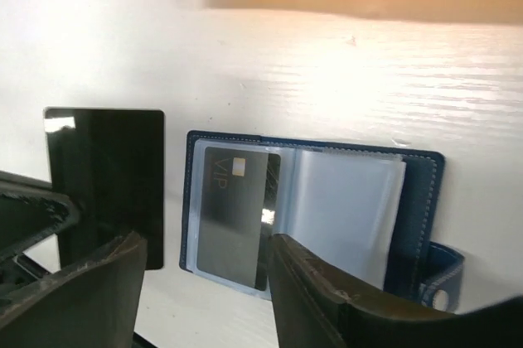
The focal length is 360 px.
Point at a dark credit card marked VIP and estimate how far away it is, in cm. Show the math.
Location: (231, 215)
Opposite edges: (230, 279), (238, 150)
Size in pixels = sqrt((238 - 230)^2 + (279 - 150)^2) = 129 px
Real size: about 8.7 cm
Depth = focal length * real size / size in pixels = 360 * 8.7 / 129 = 24.3 cm
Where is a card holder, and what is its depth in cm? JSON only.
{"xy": [418, 208], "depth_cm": 17.8}
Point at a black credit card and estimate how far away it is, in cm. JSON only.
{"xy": [104, 183], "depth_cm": 17.3}
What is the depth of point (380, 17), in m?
0.181
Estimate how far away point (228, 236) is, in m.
0.236
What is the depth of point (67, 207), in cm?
16.9
